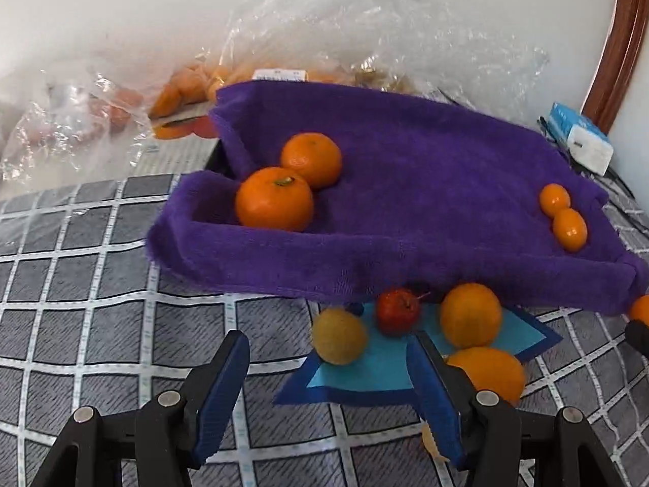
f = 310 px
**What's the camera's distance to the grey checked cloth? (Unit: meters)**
Around 0.12m

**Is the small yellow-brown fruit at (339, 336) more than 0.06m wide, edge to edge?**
No

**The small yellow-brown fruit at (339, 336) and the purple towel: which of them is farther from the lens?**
The purple towel

